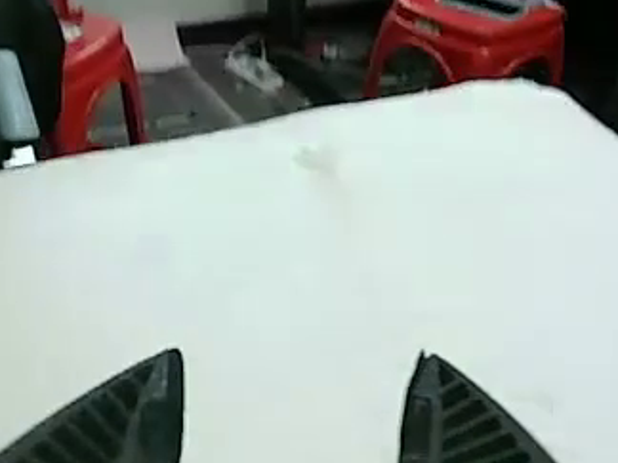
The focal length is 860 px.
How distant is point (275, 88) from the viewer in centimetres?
209.5

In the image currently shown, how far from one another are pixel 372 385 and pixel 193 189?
0.610 ft

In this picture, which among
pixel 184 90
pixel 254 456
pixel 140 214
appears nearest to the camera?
pixel 254 456

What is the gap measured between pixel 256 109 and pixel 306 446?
1686mm

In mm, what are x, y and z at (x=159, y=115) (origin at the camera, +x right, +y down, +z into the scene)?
(-346, -270, 1975)

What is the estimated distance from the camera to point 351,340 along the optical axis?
1.377 feet

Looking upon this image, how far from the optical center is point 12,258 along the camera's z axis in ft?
1.514

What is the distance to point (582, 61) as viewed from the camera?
5.747 ft

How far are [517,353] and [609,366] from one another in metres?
0.040

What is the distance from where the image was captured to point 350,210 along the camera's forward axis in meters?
0.509

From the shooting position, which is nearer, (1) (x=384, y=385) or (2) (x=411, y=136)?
(1) (x=384, y=385)

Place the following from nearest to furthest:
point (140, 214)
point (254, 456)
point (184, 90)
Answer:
1. point (254, 456)
2. point (140, 214)
3. point (184, 90)

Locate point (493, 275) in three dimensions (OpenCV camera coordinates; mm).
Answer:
(96, 23, 466)

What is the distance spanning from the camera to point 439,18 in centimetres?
155.1

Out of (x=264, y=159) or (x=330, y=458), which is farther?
(x=264, y=159)

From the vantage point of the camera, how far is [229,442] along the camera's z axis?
36.5 centimetres

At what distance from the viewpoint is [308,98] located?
2.028 m

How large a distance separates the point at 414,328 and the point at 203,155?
0.197 metres

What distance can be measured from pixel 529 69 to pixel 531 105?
3.404 ft

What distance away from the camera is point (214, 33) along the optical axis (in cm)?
227.2

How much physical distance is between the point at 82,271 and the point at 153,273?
38 millimetres

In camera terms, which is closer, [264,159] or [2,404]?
[2,404]

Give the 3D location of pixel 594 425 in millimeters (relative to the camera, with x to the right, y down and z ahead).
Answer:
(120, 82, 384)
